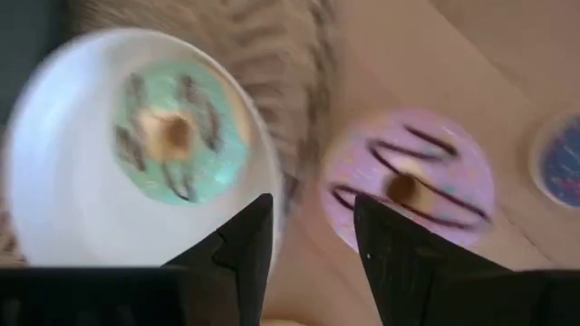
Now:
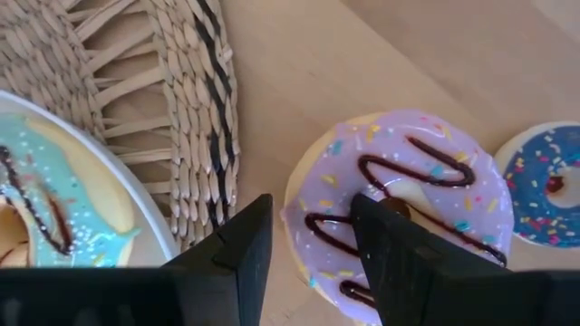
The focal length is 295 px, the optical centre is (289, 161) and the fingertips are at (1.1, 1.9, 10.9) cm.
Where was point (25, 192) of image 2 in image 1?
[198, 106]
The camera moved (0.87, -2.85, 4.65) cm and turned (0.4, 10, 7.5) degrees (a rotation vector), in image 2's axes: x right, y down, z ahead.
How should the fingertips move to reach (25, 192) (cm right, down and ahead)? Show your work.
Match in image 1: (198, 106)
Lens distortion: small
Without the rotation = (198, 106) rotated by (-0.4, -10, -7.5) degrees = (131, 121)
Shift in x = 131 - 25 = 106 px
Pixels from centre = 131 - 289 = -158 px
Depth = (focal length · move right - pixels from centre · move ahead) / shift = (295 · 0.87 - (-158) · 4.65) / 106 = (256.65 - (-734.7)) / 106 = 991.35 / 106 = 9.4 cm
Right of the camera = (x - centre x) · depth / focal length = (25 - 289) · 9.4 / 295 = -8.4 cm
Down from the camera = (y - centre y) · depth / focal length = (192 - 161) · 9.4 / 295 = 1.0 cm
From the fingertips = (right, down, depth) - fingertips = (-8.4, 1.0, 9.4) - (1.1, 1.9, 10.9) = (-9.5, -0.9, -1.5) cm
Is that point where the fingertips would close? no
